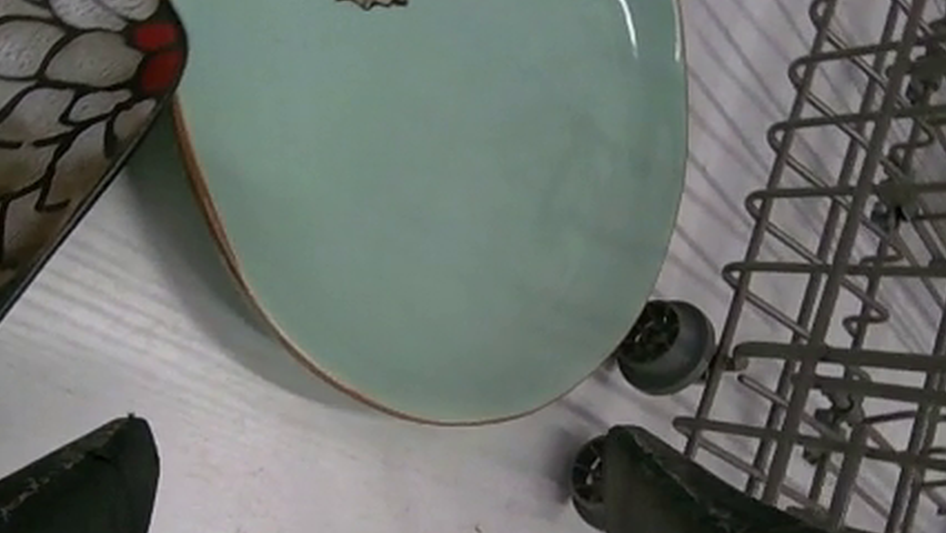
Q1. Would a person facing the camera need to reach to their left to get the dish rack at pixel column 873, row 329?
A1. Yes

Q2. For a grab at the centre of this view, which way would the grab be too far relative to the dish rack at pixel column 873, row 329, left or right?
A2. Left

